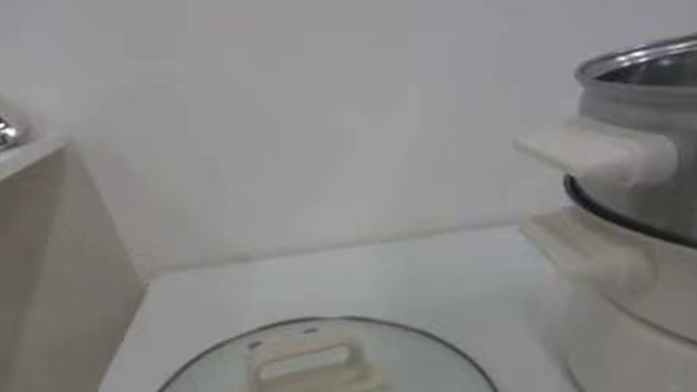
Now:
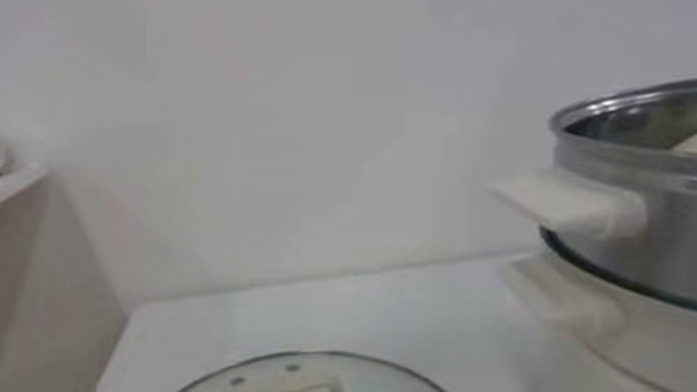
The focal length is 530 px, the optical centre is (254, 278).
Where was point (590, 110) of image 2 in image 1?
[618, 61]
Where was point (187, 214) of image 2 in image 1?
[203, 183]
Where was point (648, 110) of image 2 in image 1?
[681, 60]
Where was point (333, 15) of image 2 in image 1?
out of view
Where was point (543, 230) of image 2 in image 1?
[567, 180]
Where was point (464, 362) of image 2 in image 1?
[484, 325]
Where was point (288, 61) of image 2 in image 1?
[304, 25]
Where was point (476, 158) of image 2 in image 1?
[497, 122]
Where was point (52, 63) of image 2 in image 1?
[67, 31]
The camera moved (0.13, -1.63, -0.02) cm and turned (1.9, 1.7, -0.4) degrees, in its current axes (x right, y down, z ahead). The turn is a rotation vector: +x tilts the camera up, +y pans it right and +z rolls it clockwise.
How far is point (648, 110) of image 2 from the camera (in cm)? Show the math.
Same point in image 1: (681, 60)
Lens distortion: small
Without the rotation = (681, 60) rotated by (-1.9, -1.7, 0.4) degrees = (652, 88)
Parallax in y = 88 - 110 = -22 px
Pixels from centre = 88 - 278 = -190 px
Depth = (focal length × move down - pixels from centre × move ahead) / parallax = (530 × (-1.63) - (-190) × (-0.02)) / (-22) = (-863.9 - 3.8) / (-22) = -867.7 / (-22) = 39.4 cm
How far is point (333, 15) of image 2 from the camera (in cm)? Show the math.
Same point in image 1: out of view, so can't triangulate
Depth ≈ 57.1 cm
